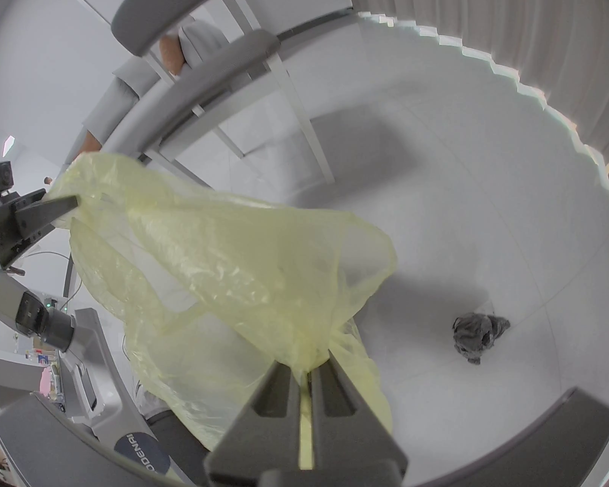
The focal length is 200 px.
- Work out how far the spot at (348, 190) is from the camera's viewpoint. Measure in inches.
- approx. 23.2 in
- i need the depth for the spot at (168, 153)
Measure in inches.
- approx. 14.5 in
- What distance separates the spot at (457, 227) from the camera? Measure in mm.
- approx. 437 mm
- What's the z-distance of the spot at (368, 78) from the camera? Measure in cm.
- approx. 74.3 cm
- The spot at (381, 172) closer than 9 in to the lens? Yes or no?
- no
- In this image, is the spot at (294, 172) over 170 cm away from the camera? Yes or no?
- no
